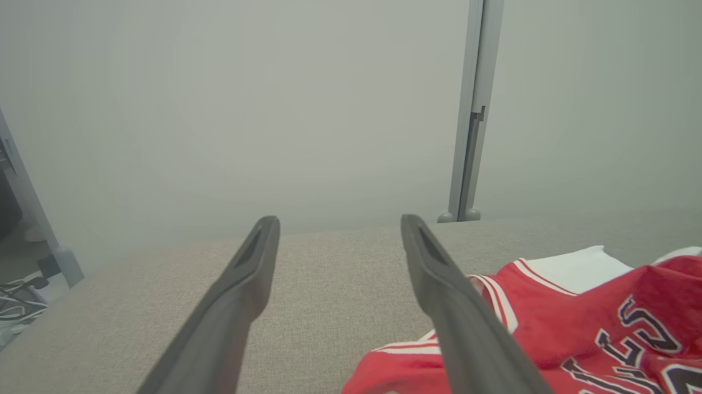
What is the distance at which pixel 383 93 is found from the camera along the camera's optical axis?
66.7 centimetres

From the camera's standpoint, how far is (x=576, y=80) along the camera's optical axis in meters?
0.699

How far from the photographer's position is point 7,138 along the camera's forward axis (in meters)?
0.595

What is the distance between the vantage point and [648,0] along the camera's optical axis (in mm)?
640

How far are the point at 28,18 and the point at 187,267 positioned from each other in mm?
588

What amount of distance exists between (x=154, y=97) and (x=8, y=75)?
0.918 feet

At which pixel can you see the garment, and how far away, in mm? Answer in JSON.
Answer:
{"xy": [602, 337], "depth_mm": 222}

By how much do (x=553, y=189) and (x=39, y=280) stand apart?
5.343ft

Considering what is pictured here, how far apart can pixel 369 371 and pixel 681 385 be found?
0.201 meters

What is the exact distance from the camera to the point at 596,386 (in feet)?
0.619

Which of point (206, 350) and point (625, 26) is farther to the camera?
point (625, 26)

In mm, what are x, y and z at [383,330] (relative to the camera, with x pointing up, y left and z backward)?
(-123, -29, -278)

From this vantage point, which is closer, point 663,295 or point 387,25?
point 663,295

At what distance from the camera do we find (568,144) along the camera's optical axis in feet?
2.495

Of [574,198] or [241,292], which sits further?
[574,198]

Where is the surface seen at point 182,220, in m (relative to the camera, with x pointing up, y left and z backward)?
(-0.057, 0.406, -0.724)

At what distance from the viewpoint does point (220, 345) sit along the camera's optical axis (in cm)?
6.1

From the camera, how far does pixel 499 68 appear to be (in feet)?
2.220
